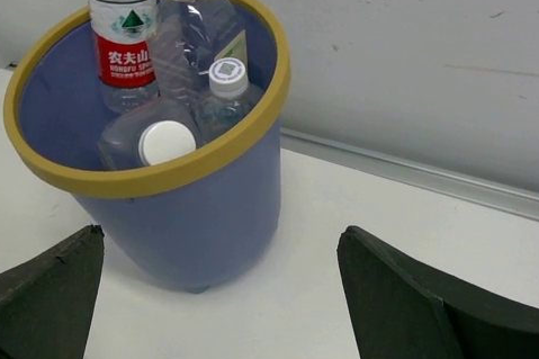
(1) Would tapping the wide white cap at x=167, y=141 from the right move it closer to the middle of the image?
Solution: no
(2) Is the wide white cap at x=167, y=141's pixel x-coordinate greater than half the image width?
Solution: no
